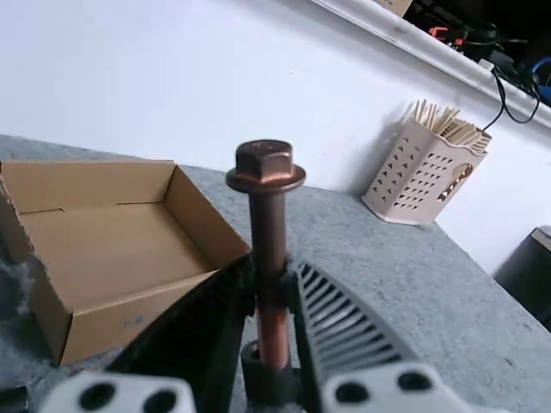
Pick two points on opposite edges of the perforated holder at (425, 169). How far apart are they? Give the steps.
Physical span ≈ 16.2 cm
Edges: (396, 222), (445, 140)
Span in the image = sqrt((445 - 396)^2 + (222 - 140)^2) = 96 px
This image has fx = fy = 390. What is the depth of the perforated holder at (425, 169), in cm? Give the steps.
Depth = focal length * physical span / span in the image = 390 * 16.2 / 96 = 65.8 cm
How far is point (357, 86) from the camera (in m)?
0.561
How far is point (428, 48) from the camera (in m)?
0.540
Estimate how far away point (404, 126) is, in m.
0.643
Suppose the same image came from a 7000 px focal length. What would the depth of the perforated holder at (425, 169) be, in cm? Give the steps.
Depth = focal length * physical span / span in the image = 7000 * 16.2 / 96 = 1181.2 cm
